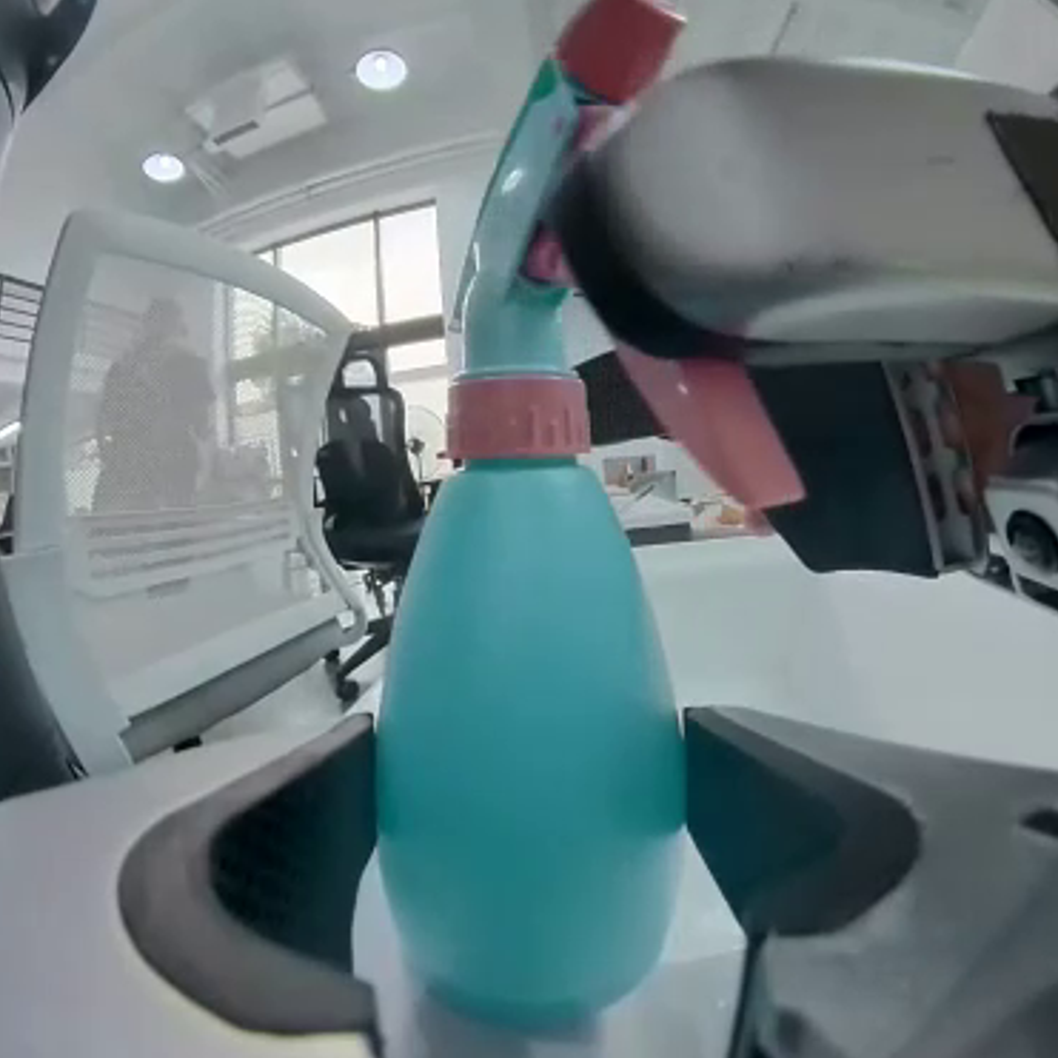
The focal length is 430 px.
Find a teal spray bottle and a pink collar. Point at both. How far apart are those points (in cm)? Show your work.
Teal spray bottle: pixel (534, 754), depth ~ 8.1 cm
Pink collar: pixel (523, 420), depth ~ 9.5 cm
Offset in the image plane ~ 7.0 cm
Depth offset = 9.5 - 8.1 = 1.4 cm
Straight-line distance = sqrt(offset in the image plane**2 + depth offset**2) = sqrt(7.0**2 + 1.4**2) = 7.1 cm
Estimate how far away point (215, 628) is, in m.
0.437
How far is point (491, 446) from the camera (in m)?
0.096
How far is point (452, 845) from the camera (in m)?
0.081
